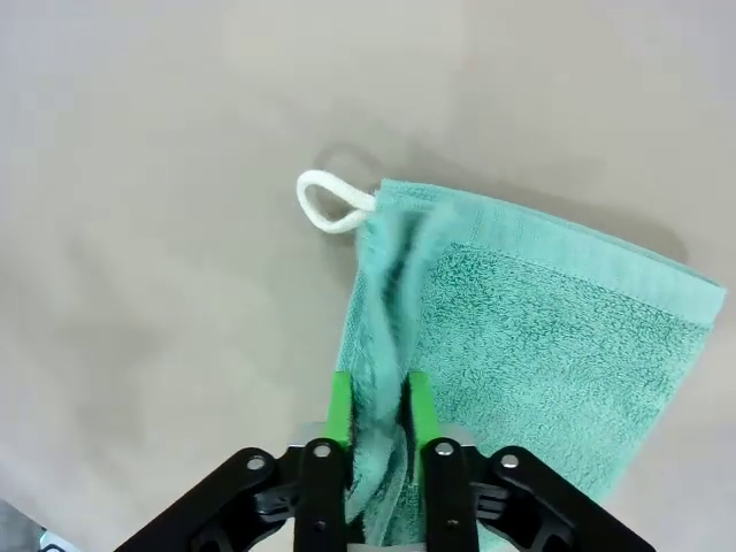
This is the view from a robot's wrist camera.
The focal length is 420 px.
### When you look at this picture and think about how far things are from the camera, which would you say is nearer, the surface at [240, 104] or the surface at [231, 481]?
The surface at [231, 481].

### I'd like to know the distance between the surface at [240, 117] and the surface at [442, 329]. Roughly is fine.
5 in.

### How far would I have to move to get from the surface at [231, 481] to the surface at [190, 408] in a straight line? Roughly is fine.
6 in.

